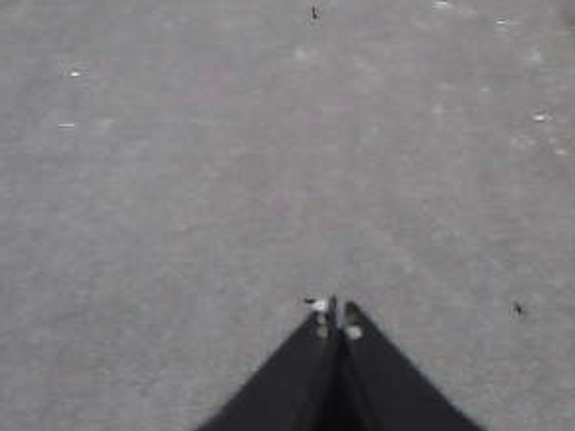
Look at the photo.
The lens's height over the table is 21 cm.
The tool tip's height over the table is 11 cm.
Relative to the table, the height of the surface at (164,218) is 0 cm.
